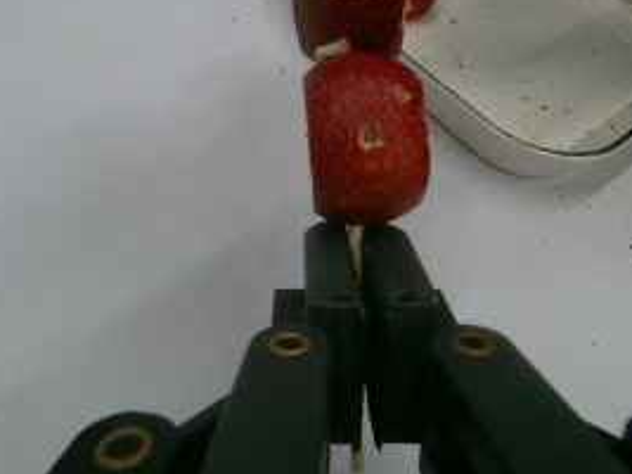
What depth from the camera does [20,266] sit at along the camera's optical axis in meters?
0.132

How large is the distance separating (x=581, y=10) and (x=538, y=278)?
0.485 feet

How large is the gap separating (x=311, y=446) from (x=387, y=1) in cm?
6.7

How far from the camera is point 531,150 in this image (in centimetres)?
15.4

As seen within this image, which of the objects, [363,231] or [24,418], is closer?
[363,231]

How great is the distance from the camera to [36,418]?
0.113m

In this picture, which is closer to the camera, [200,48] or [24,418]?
[24,418]

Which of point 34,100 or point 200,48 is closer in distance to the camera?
point 34,100

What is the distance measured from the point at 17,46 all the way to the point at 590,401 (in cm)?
21.0

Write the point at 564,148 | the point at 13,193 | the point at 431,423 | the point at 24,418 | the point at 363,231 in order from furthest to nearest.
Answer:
1. the point at 564,148
2. the point at 13,193
3. the point at 24,418
4. the point at 363,231
5. the point at 431,423

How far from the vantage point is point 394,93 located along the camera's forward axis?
0.077 m

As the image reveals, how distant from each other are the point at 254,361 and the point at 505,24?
0.665 feet

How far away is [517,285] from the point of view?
14.9cm

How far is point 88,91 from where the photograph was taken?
0.168 m

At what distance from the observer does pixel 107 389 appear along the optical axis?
0.118 metres

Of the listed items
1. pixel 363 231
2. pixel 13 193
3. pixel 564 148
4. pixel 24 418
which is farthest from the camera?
pixel 564 148

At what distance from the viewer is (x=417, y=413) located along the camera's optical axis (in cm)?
7.4

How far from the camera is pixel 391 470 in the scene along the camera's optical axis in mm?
115

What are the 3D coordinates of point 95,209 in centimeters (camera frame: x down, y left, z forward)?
(-0.8, 6.3, 14.4)

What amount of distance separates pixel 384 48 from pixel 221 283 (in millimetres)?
77

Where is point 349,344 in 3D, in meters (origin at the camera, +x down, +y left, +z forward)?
(0.016, -0.005, 0.076)

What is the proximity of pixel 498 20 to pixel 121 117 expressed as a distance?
0.519ft

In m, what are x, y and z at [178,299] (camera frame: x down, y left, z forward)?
(0.016, 0.036, 0.133)
